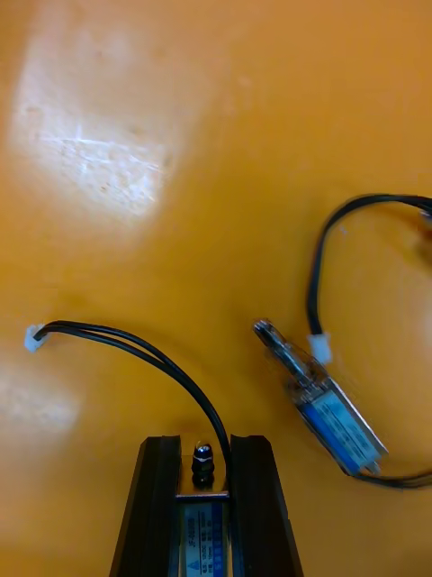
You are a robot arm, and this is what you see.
**What is the distance between the camera and the point at (69, 179)? Round it.**
10 centimeters.

**Please tell me the depth of the black lead located at (134, 352) as seen from the camera. Round it.**
11 centimeters.

**Distance of the point at (312, 441) from the lens? Round it.**
12 centimeters.

**I need to know: is the point at (16, 440) over 30 centimeters from the camera?**
No.

